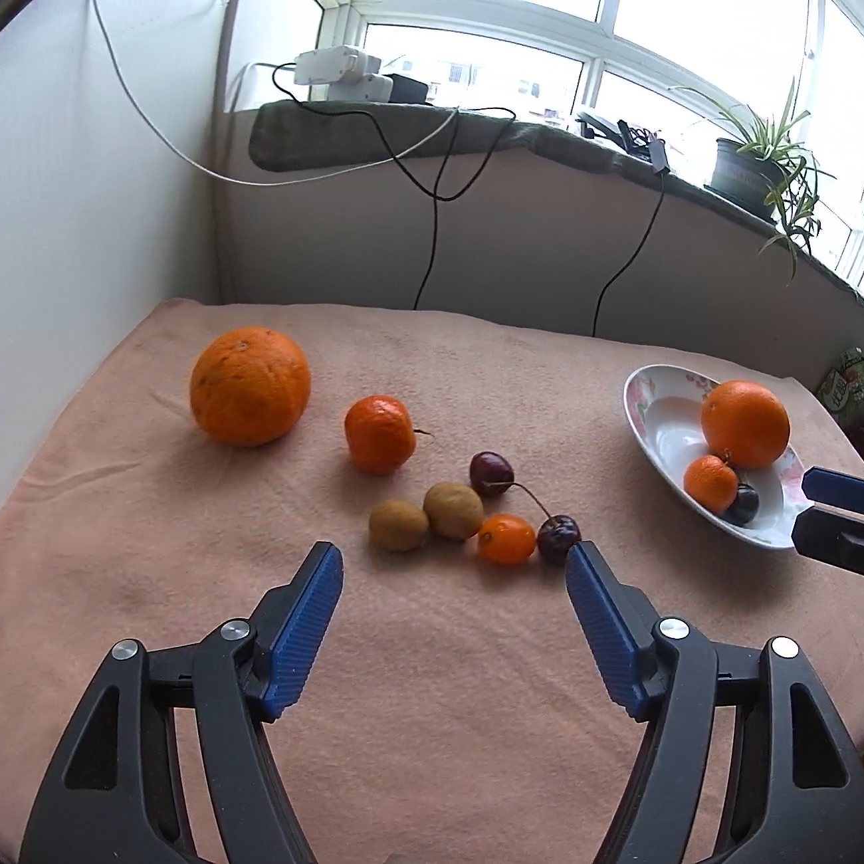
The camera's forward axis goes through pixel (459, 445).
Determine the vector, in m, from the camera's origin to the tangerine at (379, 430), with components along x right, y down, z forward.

(-0.037, -0.006, 0.198)

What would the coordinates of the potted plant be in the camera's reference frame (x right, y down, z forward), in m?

(0.476, -0.410, 0.411)

